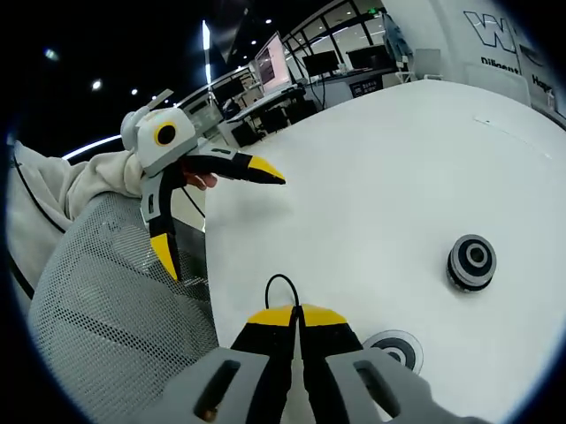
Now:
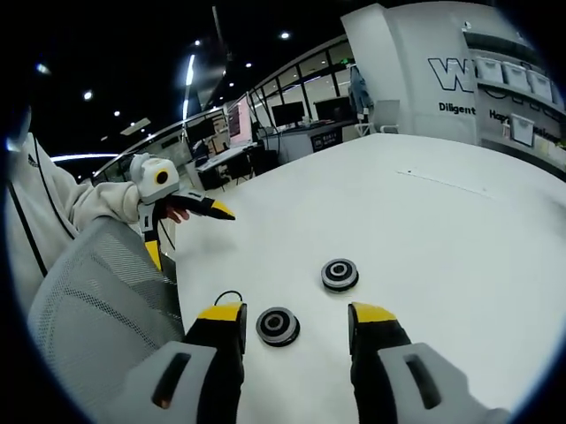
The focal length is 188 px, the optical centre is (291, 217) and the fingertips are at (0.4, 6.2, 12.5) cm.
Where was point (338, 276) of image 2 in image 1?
[476, 268]
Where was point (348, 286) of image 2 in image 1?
[483, 285]
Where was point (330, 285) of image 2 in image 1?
[462, 280]
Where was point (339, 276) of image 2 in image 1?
[477, 268]
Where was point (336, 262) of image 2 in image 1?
[472, 241]
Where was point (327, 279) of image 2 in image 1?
[460, 268]
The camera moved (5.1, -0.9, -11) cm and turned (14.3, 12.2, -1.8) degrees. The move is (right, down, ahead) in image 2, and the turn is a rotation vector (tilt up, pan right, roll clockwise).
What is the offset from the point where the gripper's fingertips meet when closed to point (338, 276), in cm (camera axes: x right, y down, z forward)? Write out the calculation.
Match in image 1: (476, 268)
Lens distortion: too large to triangulate
Depth ≈ 19.7 cm
Right of the camera ≈ 5.1 cm
Down from the camera ≈ 6.7 cm
Offset = (right, down, depth) − fingertips = (5.1, 6.7, 19.7) − (0.4, 6.2, 12.5) = (4.7, 0.5, 7.2) cm
Between the fingers? no
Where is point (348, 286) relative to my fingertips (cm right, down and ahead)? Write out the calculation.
Match in image 1: (483, 285)
Lens distortion: too large to triangulate
Depth ≈ 19.1 cm
Right of the camera ≈ 6.3 cm
Down from the camera ≈ 7.7 cm
Offset = (right, down, depth) − fingertips = (6.3, 7.7, 19.1) − (0.4, 6.2, 12.5) = (5.9, 1.5, 6.6) cm
Between the fingers? no
